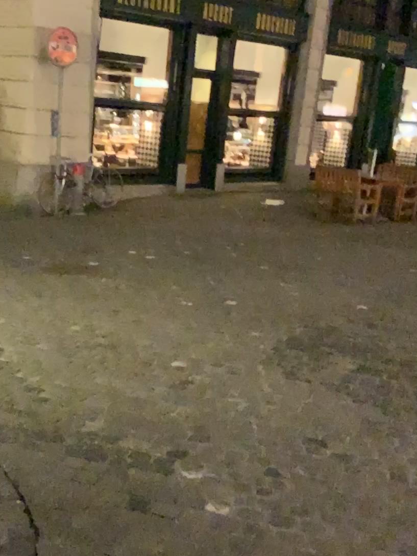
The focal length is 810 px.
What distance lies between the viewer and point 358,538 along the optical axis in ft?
9.00

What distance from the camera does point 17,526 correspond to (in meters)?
2.59

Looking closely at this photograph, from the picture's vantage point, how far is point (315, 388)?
439 cm

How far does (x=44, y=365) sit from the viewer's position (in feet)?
14.6

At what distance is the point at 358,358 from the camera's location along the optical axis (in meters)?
5.02

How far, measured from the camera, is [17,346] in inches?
187

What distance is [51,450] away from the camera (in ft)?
10.7

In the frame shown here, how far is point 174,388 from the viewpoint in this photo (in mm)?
4218

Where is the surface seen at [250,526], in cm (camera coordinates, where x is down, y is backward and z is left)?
(85, -276, -15)

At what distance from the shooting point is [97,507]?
2.79 metres
